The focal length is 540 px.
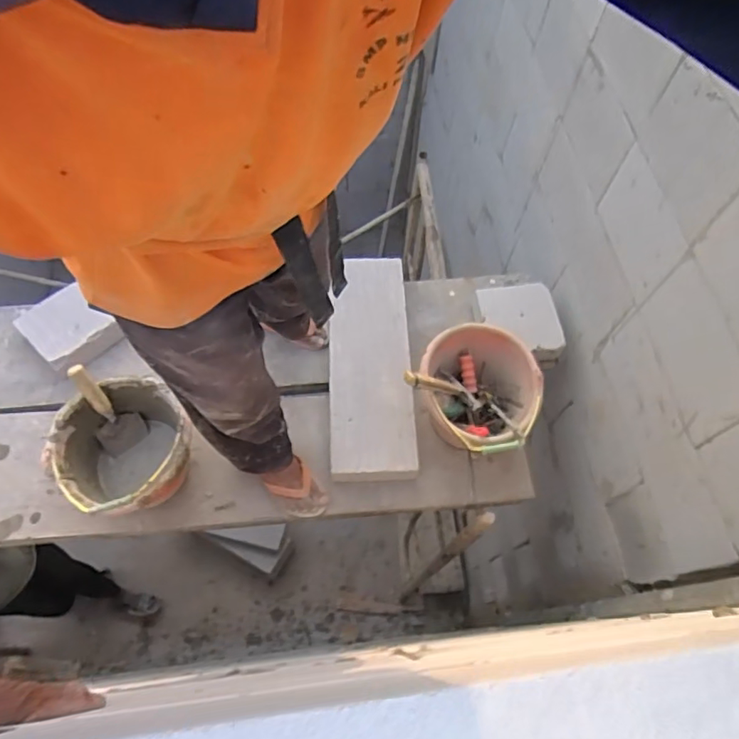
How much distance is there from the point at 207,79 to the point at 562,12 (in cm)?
160.6

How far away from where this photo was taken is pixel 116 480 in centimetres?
124.6

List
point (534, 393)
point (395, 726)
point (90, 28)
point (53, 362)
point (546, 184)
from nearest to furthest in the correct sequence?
1. point (90, 28)
2. point (395, 726)
3. point (534, 393)
4. point (53, 362)
5. point (546, 184)

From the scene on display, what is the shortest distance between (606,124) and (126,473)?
1392mm

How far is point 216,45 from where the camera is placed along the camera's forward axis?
205 millimetres

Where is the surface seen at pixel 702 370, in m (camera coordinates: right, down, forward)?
(0.628, 0.002, 1.014)

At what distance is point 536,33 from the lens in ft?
5.305

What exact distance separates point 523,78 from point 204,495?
1.586 metres

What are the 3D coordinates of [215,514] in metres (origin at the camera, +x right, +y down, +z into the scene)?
(-0.367, 0.345, 1.280)

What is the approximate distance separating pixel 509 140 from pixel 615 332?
94.2 cm

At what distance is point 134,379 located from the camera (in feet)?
4.027

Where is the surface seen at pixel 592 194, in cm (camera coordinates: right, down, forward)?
(55.9, -44.0, 134.8)

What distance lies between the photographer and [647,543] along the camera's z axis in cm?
125.8

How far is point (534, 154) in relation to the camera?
5.532ft

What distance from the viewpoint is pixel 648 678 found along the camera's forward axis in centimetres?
30.2

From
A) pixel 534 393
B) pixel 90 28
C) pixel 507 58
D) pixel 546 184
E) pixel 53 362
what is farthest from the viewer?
pixel 507 58

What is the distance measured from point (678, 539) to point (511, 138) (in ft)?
4.525

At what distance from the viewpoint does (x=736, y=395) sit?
3.058ft

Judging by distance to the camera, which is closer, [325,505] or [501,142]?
[325,505]

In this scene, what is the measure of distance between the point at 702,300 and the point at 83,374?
1.242m

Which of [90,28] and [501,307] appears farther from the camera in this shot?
[501,307]

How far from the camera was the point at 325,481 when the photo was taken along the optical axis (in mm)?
1297

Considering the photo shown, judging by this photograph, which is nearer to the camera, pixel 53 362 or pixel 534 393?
pixel 534 393
